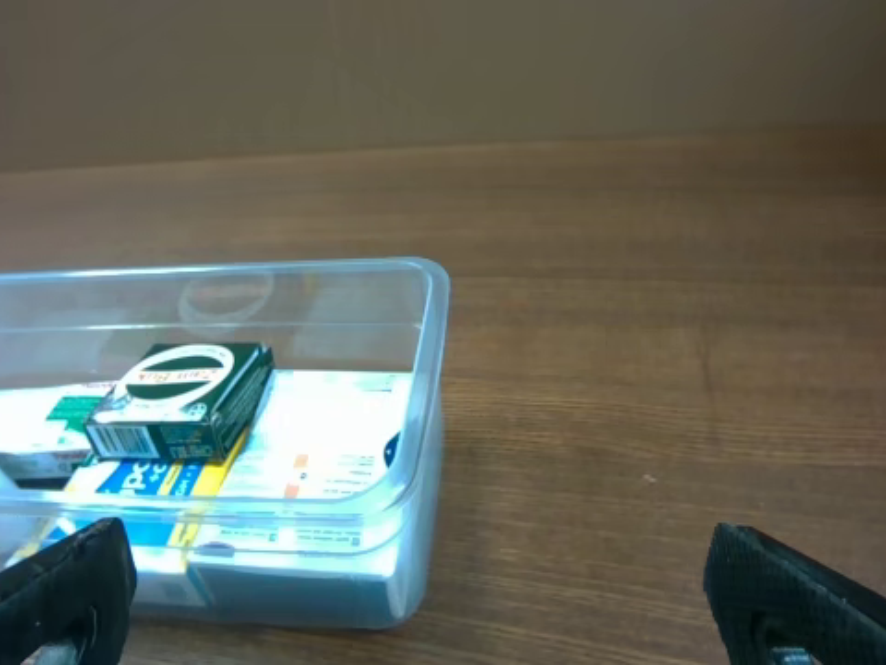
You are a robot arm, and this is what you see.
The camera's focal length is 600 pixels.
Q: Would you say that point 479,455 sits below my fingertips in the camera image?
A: no
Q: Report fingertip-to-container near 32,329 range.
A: approx. 31.6 cm
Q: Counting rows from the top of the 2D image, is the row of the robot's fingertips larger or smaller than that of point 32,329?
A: larger
